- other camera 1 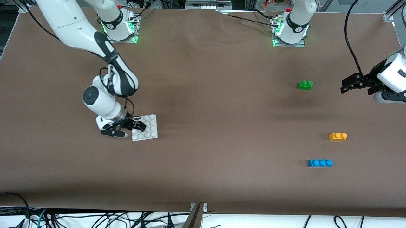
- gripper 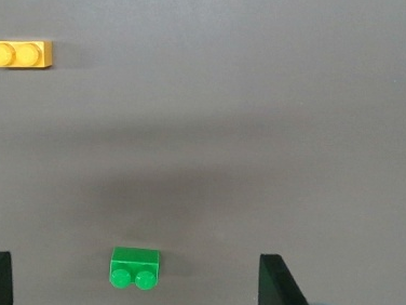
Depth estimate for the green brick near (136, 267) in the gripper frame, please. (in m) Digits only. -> 0.544
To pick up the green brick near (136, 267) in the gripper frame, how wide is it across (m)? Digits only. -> 0.065
